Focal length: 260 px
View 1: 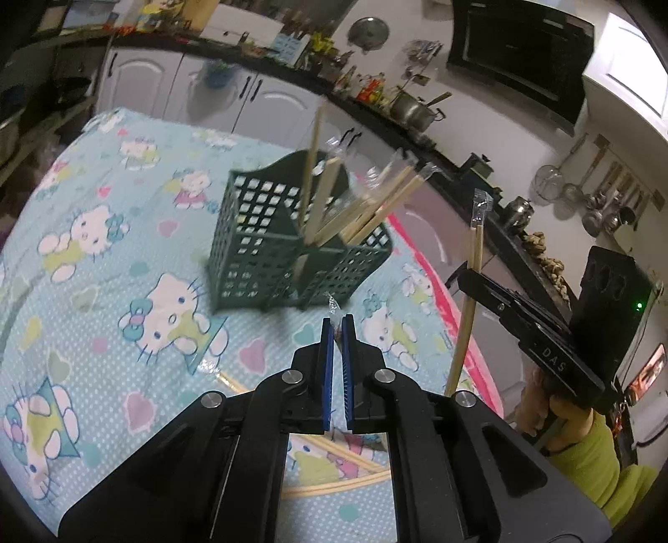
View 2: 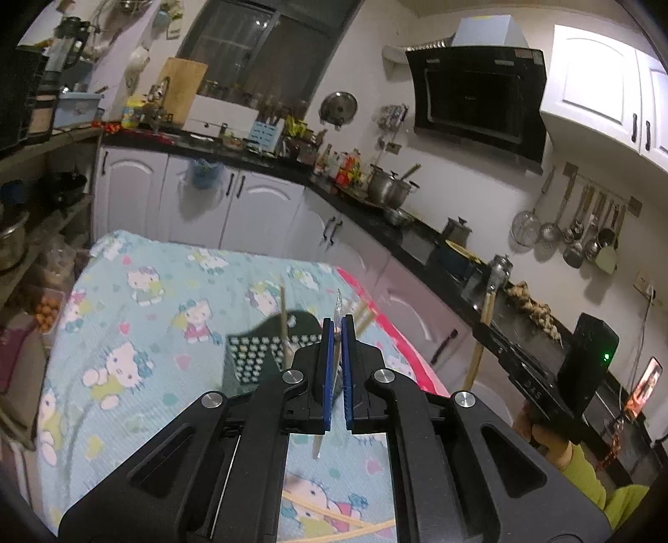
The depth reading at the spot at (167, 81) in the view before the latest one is 80.4 cm.
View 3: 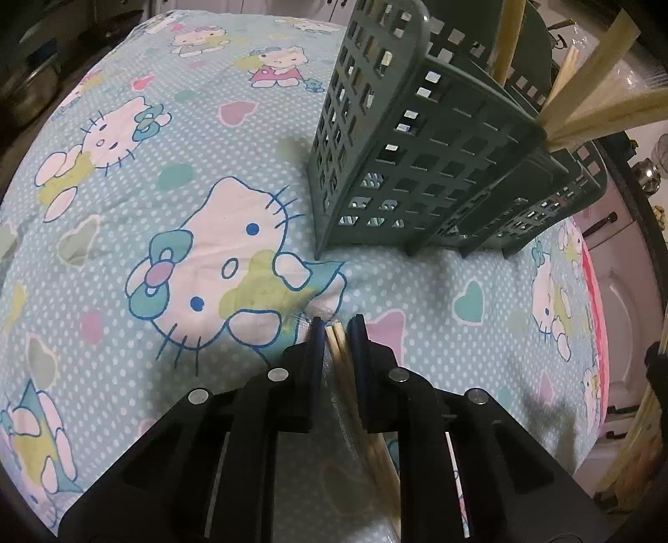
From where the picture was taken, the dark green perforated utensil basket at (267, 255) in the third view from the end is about 21.5 cm away.
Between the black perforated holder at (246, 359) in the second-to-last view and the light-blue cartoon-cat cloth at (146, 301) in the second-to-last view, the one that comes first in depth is the black perforated holder.
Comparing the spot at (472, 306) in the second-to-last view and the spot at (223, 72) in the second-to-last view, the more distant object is the spot at (223, 72) in the second-to-last view.
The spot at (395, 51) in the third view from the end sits 146.5 cm from the camera.
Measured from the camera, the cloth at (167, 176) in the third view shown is 12.4 cm away.
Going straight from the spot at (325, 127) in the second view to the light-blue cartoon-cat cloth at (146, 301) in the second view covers 188.0 cm.
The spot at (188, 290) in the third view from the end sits 23.8 cm from the camera.
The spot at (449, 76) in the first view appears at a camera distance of 118.3 cm.
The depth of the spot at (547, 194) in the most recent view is 10.1 cm.
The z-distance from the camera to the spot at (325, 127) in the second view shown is 184.4 cm.
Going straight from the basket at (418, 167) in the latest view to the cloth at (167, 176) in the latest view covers 13.6 cm.
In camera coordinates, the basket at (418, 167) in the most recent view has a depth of 8.5 cm.
